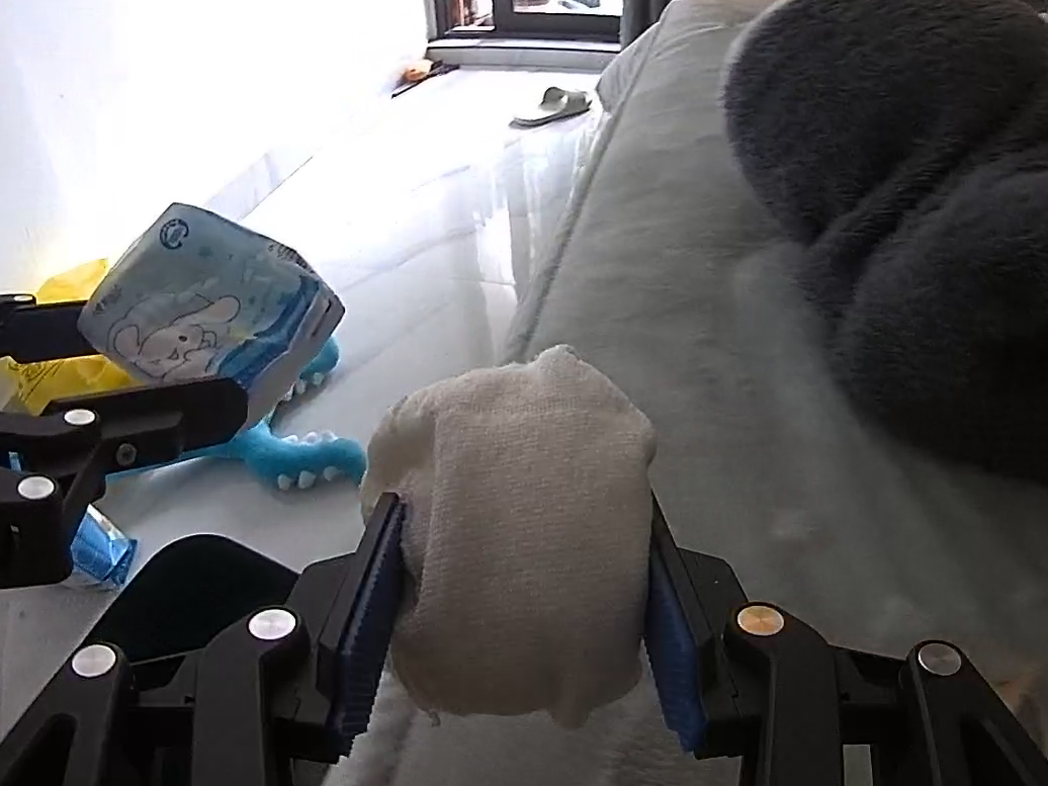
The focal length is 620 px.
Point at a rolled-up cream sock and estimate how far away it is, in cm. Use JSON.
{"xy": [523, 541], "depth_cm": 9.6}
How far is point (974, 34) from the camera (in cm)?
18.2
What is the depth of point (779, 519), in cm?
19.1
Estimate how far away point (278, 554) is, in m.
0.671
